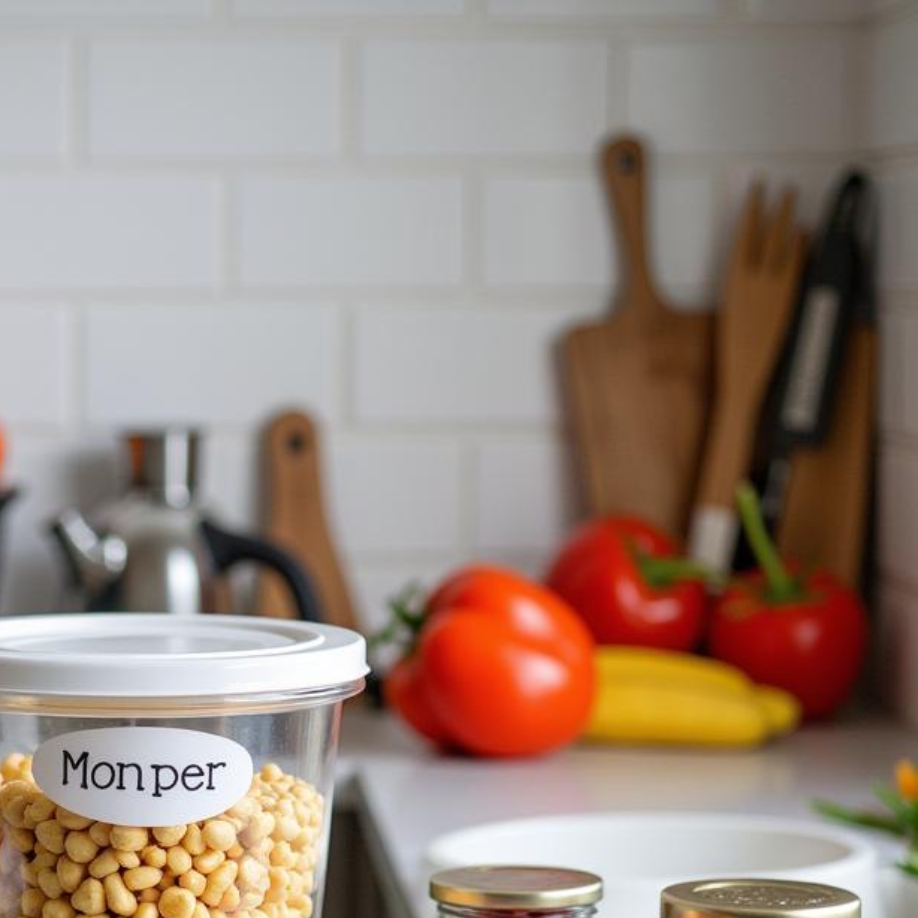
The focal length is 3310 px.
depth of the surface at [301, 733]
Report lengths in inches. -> I'd estimate 42.5 in.
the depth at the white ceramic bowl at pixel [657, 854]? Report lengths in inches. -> Roughly 54.8 in.
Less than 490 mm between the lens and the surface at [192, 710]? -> no
